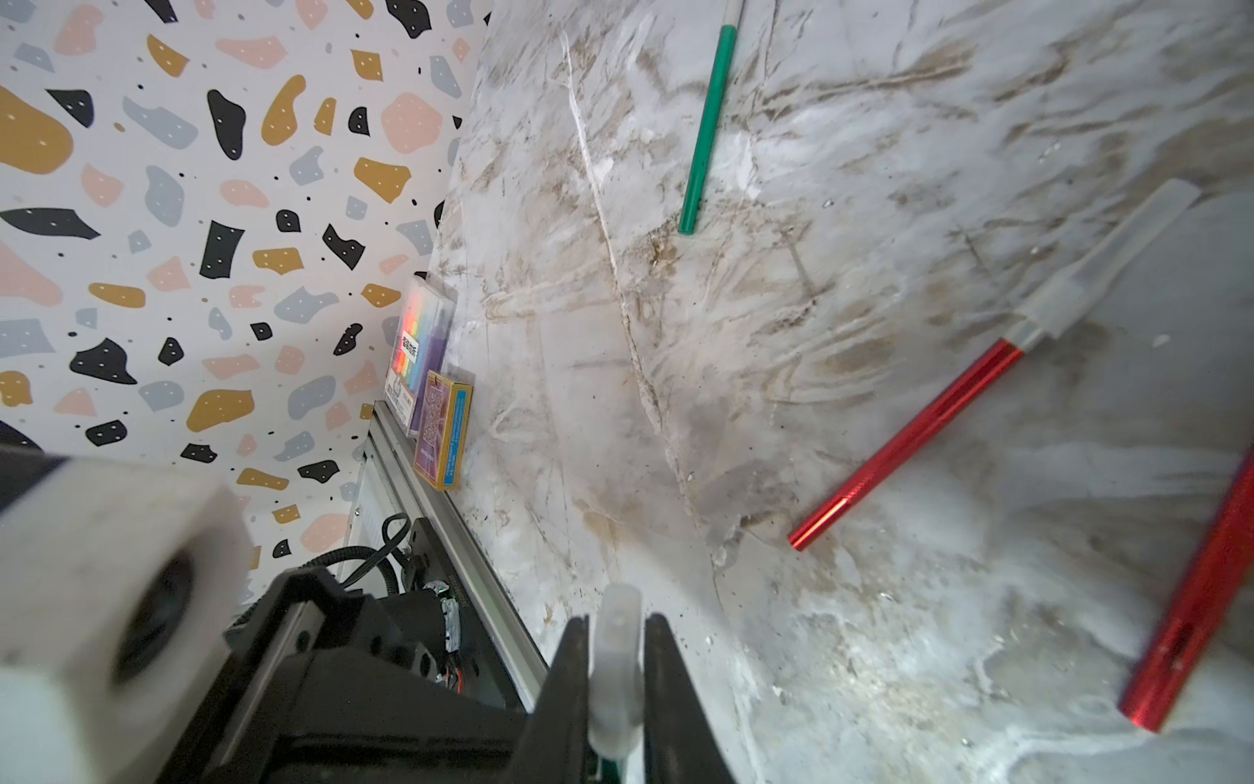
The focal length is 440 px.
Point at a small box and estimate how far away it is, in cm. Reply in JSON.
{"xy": [445, 434], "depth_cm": 37.7}
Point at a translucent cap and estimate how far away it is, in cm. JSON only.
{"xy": [614, 666], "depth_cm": 7.2}
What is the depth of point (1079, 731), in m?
0.118
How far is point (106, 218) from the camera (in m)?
0.379
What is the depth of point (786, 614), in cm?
17.5
